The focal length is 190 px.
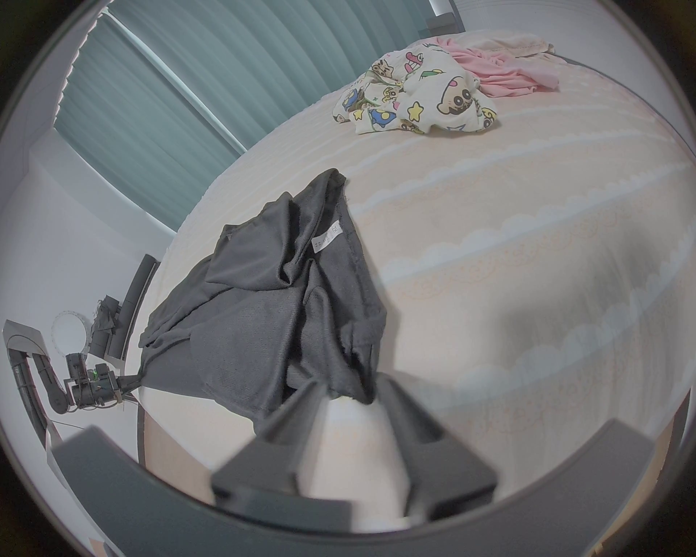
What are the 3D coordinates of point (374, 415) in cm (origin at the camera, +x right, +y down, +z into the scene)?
(1.4, 7.3, 8.6)

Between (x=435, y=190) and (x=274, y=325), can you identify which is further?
(x=274, y=325)

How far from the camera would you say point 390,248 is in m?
0.131

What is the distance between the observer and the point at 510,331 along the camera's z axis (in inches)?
2.91

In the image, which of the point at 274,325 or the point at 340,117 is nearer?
the point at 274,325

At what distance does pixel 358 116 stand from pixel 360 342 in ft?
1.037

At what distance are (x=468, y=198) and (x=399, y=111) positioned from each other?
0.504ft

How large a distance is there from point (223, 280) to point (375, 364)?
223 mm

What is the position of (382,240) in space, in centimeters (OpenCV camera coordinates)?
(2.6, -2.9, 13.8)

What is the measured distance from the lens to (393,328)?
10.7 cm

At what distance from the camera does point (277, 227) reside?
0.723 ft

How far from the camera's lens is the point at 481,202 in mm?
112

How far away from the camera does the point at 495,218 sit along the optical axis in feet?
0.335

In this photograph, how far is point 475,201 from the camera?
11.5cm

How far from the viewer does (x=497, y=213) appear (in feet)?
0.337

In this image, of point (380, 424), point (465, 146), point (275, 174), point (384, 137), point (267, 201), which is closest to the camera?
point (380, 424)

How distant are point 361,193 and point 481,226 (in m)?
0.114

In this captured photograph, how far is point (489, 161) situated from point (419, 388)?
0.603 ft

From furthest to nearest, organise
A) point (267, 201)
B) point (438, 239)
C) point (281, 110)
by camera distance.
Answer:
1. point (281, 110)
2. point (267, 201)
3. point (438, 239)

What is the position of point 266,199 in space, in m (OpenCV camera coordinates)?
(-0.139, -0.135, 0.293)

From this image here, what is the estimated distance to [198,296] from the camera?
0.927 feet

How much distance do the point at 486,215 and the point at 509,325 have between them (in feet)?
0.246

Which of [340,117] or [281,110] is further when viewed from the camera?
[281,110]
